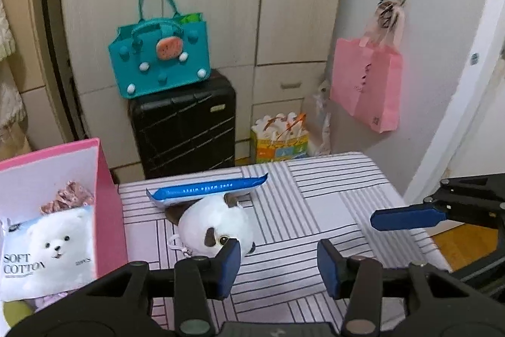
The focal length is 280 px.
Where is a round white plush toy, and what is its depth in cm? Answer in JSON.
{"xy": [213, 227], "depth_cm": 25.7}
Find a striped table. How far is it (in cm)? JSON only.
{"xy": [328, 206], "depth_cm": 38.9}
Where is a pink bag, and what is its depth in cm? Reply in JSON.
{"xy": [366, 85], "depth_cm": 89.9}
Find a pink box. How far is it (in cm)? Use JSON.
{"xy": [107, 206], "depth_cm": 25.1}
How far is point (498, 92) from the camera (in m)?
0.633
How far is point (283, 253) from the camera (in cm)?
32.7
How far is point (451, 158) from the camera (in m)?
0.836
